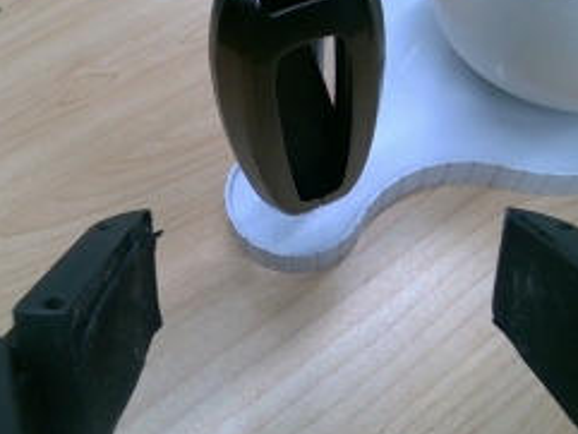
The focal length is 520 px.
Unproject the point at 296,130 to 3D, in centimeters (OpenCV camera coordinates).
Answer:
(0.2, -2.3, 13.6)

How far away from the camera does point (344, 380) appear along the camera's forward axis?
0.623 feet

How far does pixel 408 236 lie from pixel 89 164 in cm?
14.7

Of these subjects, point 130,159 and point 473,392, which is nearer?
point 473,392

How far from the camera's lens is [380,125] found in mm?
231

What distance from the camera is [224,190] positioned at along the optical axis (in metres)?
0.23

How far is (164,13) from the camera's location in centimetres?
28.5

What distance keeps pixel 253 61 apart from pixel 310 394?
0.419 ft

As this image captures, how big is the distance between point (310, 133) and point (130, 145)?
131 mm

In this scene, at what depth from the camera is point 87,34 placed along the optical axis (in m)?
0.28

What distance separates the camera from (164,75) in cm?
26.2

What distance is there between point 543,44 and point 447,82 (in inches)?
2.64

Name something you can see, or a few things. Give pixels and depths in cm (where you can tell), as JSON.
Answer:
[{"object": "black key fob", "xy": [298, 82]}, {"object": "white stand", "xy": [533, 128], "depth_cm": 22.8}]

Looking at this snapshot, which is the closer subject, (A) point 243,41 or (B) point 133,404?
(A) point 243,41

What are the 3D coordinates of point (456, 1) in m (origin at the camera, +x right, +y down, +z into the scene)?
(0.063, -0.081, 0.196)

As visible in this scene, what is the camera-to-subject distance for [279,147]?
13.1 cm

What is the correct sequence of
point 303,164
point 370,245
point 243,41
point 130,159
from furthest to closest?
1. point 130,159
2. point 370,245
3. point 303,164
4. point 243,41

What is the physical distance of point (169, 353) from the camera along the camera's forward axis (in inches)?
7.68
